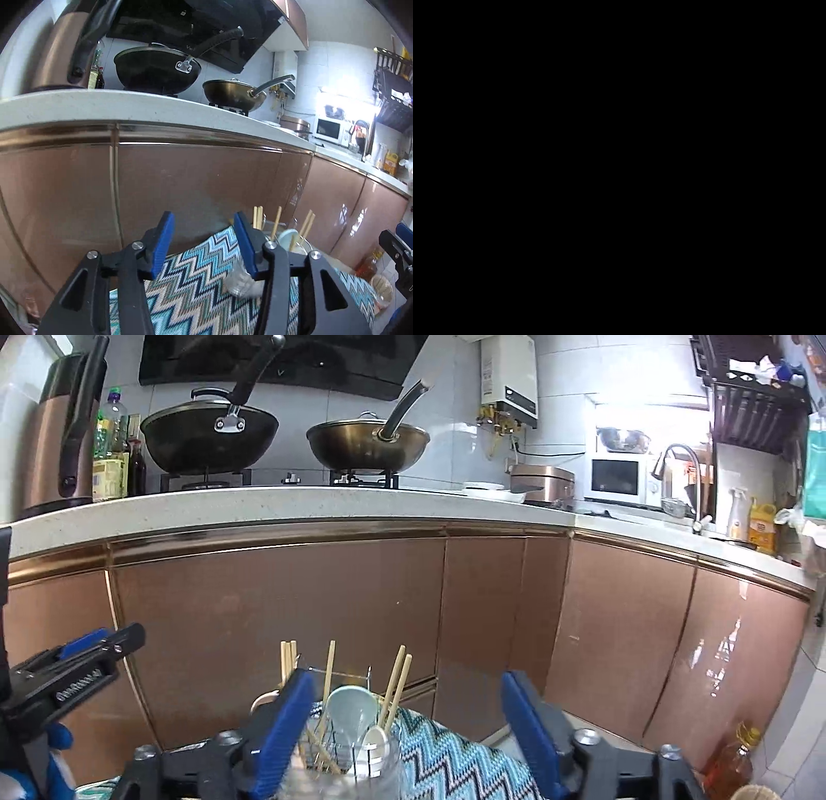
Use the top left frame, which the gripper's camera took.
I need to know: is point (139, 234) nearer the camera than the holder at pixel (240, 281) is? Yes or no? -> No
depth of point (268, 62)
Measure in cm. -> Approximately 115.4 centimeters
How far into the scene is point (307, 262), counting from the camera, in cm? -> Approximately 6.5 centimeters
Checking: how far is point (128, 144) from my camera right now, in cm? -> Approximately 23.0 centimeters
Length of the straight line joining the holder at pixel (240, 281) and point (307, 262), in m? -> Approximately 0.227 meters
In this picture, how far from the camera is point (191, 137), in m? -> Approximately 0.300 meters
